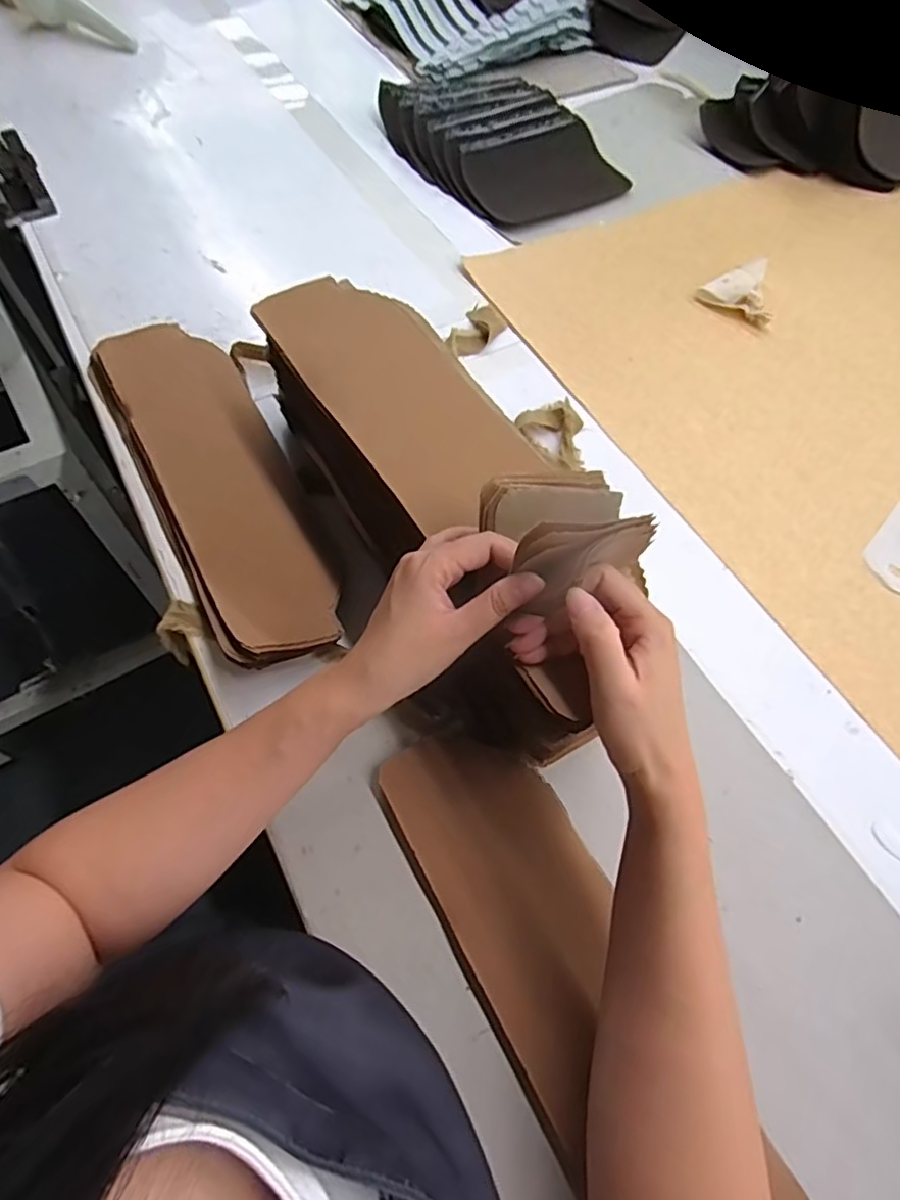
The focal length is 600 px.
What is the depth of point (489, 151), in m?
0.854
